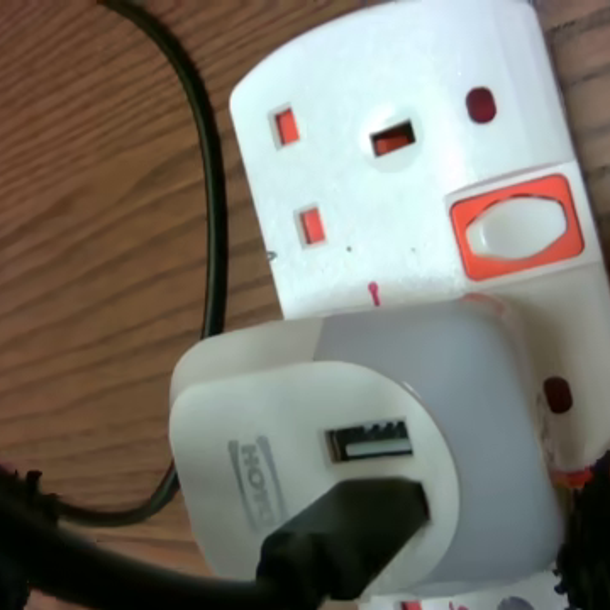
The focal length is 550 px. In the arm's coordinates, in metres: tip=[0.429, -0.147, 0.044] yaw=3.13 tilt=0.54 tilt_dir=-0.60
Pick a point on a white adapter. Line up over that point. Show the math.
White adapter: at (322, 400)
Where the gripper would land: (306, 504)
Gap right in the image: about 0.006 m
Gap up in the image: about 0.022 m
Image right, in the arm's axes = (cos(yaw), sin(yaw)) = (cos(3.13), sin(3.13)) = (-1.000, 0.012)
Image up, in the arm's axes = (-sin(yaw), cos(yaw)) = (-0.012, -1.000)
Move = gap right * image right + gap up * image up = 0.006 * (-1.000, 0.012) + 0.022 * (-0.012, -1.000) = (-0.006, -0.022) m
Target = tip + move = (0.429, -0.147) + (-0.006, -0.022) = (0.423, -0.169) m
Distance to move = sqrt((-0.006)^2 + (-0.022)^2) = 0.023 m
Lined up before moving (within 0.02 m)? 0.023 >= 0.02, so no
